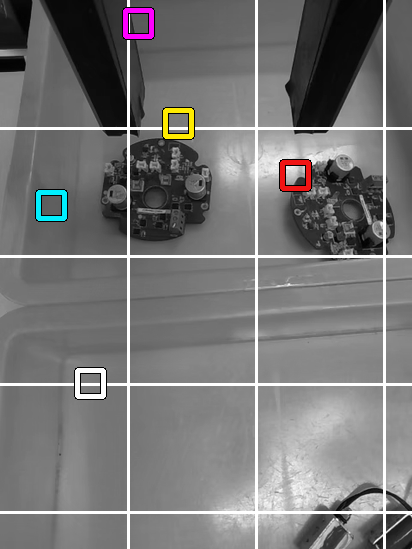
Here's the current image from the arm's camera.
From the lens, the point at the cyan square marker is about 24.5 cm away.
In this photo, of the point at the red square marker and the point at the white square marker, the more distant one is the point at the red square marker.
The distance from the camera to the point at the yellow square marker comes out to 31.7 cm.
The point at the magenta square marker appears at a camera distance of 33.2 cm.
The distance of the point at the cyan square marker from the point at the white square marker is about 13.3 cm.
